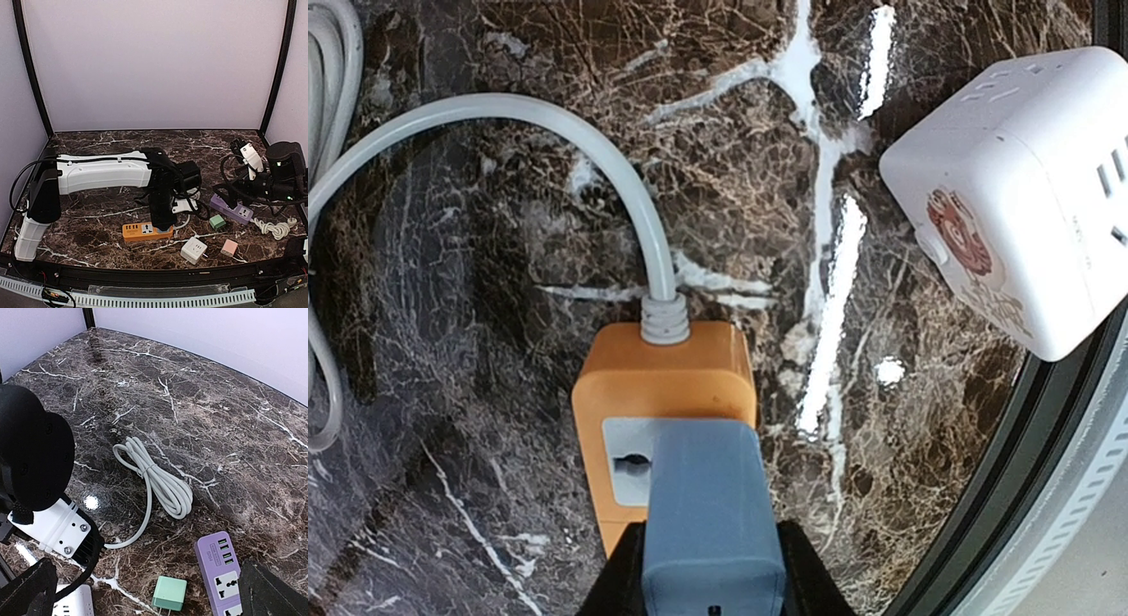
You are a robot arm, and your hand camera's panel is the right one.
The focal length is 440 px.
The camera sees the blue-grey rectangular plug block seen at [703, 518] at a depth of 8 cm.
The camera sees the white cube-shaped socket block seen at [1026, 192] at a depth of 7 cm.
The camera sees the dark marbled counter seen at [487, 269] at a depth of 13 cm.
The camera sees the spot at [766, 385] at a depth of 14 cm.
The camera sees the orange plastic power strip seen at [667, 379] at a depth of 11 cm.
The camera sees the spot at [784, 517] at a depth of 17 cm.
